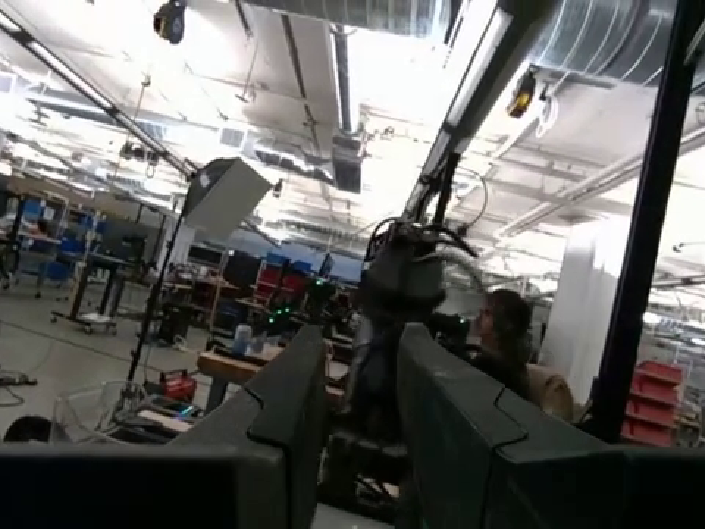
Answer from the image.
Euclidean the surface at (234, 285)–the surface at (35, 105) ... 9 ft
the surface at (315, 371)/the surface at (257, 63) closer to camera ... the surface at (315, 371)
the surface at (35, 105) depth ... 16 ft
